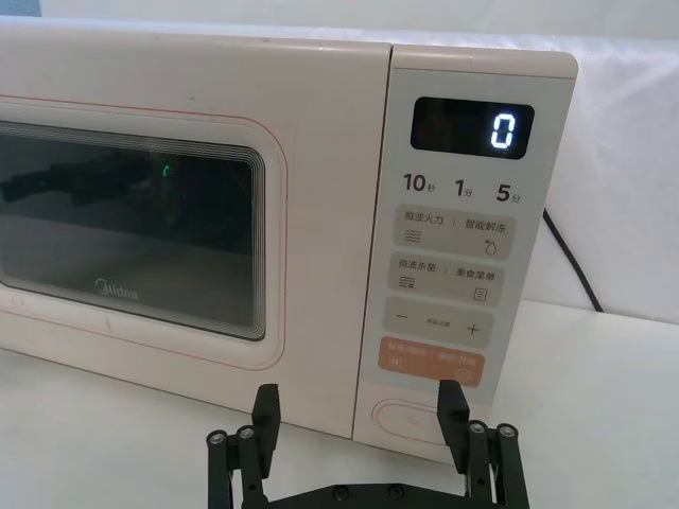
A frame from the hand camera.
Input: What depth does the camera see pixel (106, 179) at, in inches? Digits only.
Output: 10.2
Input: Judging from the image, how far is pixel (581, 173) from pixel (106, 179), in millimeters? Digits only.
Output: 454
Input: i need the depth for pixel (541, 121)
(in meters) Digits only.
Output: 0.183
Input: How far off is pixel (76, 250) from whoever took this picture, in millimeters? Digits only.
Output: 289
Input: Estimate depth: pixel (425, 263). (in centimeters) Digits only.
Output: 21.9
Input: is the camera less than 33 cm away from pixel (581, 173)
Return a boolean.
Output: False
